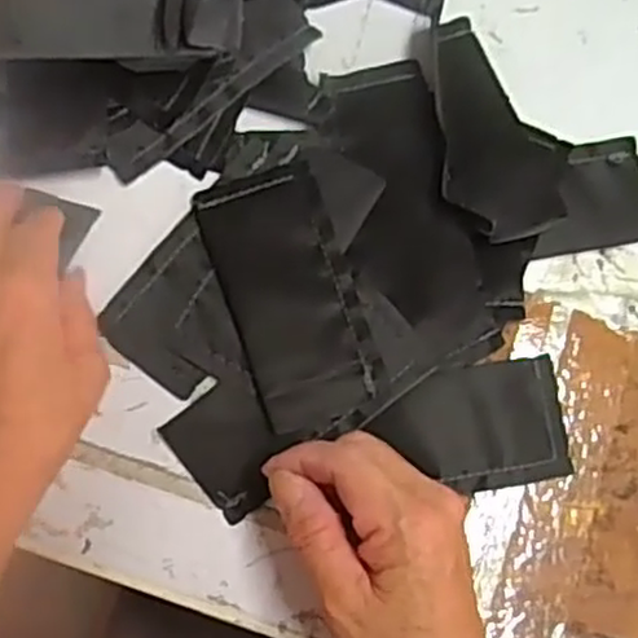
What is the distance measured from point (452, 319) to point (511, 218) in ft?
0.178

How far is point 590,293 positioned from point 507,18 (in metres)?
0.143

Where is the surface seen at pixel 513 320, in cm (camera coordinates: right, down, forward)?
(8.7, 0.2, 39.4)

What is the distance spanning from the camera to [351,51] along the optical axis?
44.3 centimetres

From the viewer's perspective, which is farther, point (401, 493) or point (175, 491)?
point (175, 491)

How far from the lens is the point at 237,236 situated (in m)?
0.404

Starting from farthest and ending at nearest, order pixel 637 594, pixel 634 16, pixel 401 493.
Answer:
pixel 634 16, pixel 637 594, pixel 401 493

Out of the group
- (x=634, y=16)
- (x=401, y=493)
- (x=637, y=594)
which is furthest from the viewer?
(x=634, y=16)

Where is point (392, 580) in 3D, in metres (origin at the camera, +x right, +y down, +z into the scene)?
(0.027, 0.095, 0.305)

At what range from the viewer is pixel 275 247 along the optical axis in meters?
0.401

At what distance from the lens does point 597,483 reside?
0.386 meters

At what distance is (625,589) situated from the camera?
373 millimetres

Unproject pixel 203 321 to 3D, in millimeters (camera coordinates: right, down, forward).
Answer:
(-52, 3, 396)

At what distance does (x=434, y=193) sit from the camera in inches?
16.28

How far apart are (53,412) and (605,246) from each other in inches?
10.45

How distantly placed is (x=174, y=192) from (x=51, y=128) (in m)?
0.059

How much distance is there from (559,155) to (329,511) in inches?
8.47

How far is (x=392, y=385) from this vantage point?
385 millimetres

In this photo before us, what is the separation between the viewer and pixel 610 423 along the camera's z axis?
392 mm

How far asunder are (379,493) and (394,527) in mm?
14

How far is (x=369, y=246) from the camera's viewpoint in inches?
15.93

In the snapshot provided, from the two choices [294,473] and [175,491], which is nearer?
[294,473]
